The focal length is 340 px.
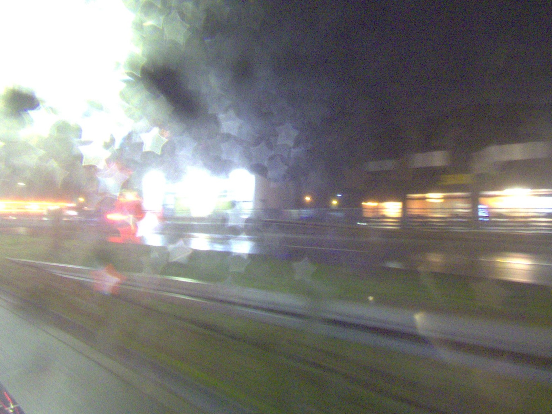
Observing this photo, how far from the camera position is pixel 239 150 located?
19.2 metres

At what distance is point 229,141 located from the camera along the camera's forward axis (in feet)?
64.7

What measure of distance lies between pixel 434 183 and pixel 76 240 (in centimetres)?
2233

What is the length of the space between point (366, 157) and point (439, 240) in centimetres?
1470

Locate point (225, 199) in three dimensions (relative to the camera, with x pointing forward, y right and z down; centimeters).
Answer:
(3921, -588, -83)

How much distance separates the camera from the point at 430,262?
908cm

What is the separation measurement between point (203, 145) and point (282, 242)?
972cm

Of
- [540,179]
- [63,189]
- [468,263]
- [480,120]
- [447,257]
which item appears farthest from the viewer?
[480,120]

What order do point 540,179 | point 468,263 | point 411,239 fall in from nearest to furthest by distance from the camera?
point 468,263
point 411,239
point 540,179

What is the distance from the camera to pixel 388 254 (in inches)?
430

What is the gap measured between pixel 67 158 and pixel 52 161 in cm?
107

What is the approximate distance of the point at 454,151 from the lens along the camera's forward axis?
79.5ft

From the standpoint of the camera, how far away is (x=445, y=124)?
24.5 m

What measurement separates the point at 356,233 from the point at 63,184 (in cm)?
1189

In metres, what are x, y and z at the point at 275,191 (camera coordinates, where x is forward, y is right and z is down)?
(41.98, -0.09, -1.85)

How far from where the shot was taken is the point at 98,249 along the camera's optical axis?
38.0ft

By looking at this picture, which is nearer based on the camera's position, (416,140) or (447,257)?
(447,257)

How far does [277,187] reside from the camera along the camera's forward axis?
4254 centimetres

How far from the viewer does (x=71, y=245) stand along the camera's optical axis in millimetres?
12990

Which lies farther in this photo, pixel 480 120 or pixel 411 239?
pixel 480 120

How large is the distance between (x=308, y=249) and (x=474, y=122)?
1812cm

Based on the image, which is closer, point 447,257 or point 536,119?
point 447,257

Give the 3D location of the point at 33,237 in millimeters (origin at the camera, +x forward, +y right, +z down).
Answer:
(16193, -11851, 1451)
